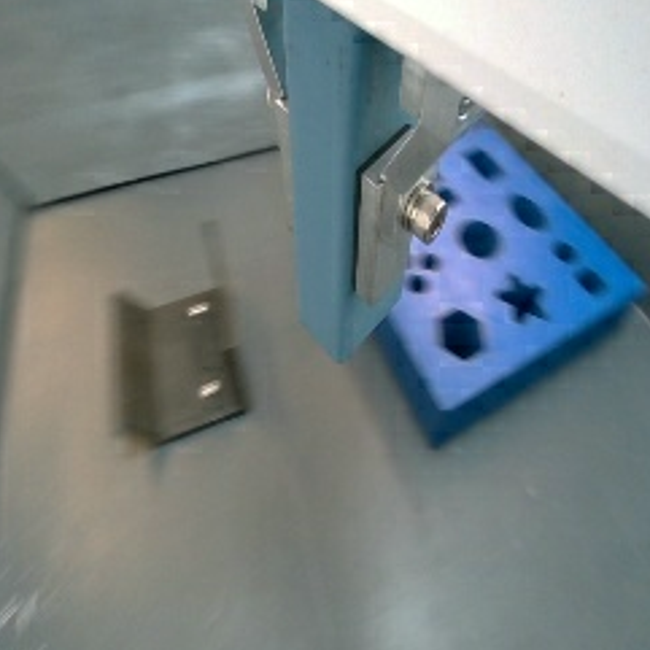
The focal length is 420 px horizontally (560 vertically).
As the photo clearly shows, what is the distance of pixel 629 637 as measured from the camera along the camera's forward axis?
0.30m

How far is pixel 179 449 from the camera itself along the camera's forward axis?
0.37 meters

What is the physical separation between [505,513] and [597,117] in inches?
13.05

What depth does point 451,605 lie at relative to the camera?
30.7 cm

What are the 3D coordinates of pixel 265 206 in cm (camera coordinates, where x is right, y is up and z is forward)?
(-7.4, 11.1, 52.3)

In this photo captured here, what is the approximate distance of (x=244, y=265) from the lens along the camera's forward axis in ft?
1.55

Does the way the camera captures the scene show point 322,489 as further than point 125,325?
No

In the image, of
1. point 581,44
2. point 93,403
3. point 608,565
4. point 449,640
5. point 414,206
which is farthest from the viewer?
point 93,403

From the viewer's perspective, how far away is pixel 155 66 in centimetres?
52.4

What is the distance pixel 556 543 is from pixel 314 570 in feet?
0.62

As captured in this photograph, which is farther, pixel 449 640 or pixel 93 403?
pixel 93 403

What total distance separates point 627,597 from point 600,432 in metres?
0.10

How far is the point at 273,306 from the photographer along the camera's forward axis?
1.461 feet

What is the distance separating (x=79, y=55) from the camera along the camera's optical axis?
49.9cm

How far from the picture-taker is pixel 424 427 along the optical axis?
0.37 metres

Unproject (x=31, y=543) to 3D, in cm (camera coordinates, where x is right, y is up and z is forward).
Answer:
(-23.2, -13.0, 32.9)

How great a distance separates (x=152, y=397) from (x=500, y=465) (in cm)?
30.9

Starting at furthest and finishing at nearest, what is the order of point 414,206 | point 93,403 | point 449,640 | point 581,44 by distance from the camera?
point 93,403, point 449,640, point 414,206, point 581,44

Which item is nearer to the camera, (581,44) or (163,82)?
(581,44)

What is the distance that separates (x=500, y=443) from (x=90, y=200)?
519 millimetres

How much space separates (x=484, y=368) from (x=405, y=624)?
16.0 centimetres

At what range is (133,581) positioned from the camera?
0.32m

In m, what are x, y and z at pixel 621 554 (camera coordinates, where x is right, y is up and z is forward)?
(0.230, -0.133, 0.324)
